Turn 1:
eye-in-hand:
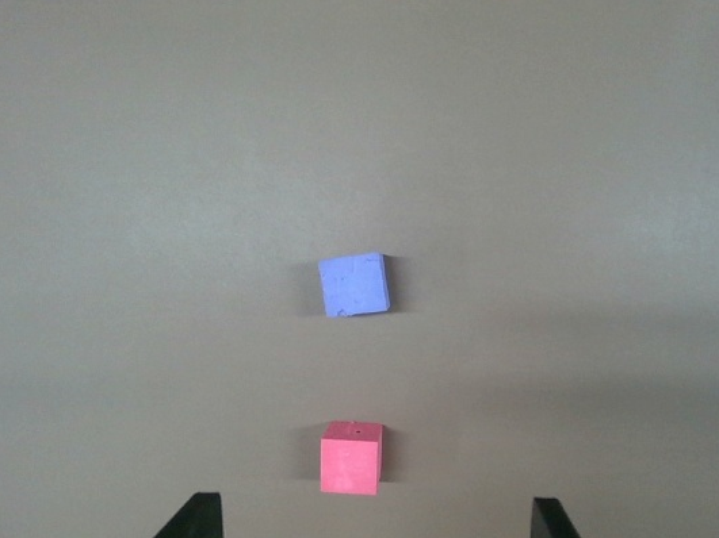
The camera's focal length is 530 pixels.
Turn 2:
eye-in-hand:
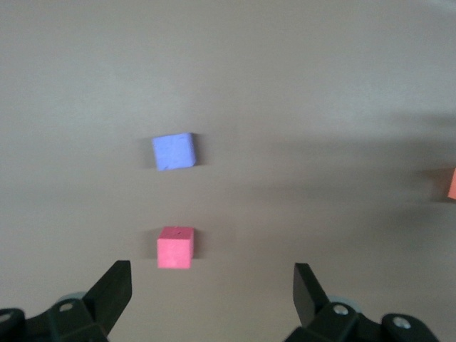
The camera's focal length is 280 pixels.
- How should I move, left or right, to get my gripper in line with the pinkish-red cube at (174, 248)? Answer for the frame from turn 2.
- left
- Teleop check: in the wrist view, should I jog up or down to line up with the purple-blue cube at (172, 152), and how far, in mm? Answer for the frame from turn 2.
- 72 mm up
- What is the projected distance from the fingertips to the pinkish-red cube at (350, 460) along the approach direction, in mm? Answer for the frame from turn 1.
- 376 mm
